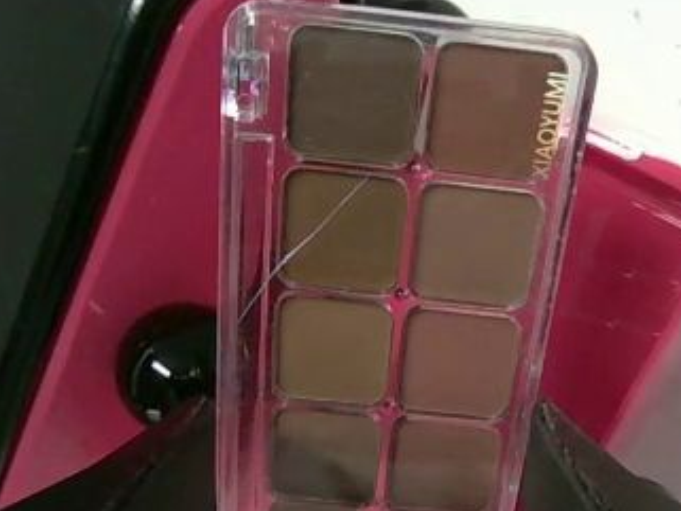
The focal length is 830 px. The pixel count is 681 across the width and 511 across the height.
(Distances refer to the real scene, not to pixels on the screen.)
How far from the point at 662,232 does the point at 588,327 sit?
0.032 meters

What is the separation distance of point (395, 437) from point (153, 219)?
2.86 inches

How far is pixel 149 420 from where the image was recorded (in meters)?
0.187

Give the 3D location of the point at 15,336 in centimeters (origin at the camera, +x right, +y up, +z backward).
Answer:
(-6.6, -1.7, -17.3)

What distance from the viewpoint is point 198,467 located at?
0.127 m

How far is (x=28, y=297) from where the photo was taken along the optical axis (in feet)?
0.562

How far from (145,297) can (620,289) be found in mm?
118

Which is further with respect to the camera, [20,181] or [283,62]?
[20,181]

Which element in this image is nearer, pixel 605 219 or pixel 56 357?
pixel 56 357

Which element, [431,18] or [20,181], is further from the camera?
[20,181]

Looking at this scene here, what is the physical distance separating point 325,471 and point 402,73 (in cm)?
6.7

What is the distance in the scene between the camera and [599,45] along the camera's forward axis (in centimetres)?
29.2

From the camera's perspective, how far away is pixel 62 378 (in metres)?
0.180

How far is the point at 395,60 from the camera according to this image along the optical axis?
117mm

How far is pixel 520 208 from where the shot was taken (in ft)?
0.399

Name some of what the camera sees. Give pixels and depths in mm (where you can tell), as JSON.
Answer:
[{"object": "clear palette", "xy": [376, 340]}, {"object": "drawer", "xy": [662, 340]}, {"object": "glossy black knob", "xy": [168, 372], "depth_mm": 181}]

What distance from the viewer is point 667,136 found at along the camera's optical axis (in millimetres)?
276

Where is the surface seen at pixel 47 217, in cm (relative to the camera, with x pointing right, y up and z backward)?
(-5.6, 0.7, -16.6)
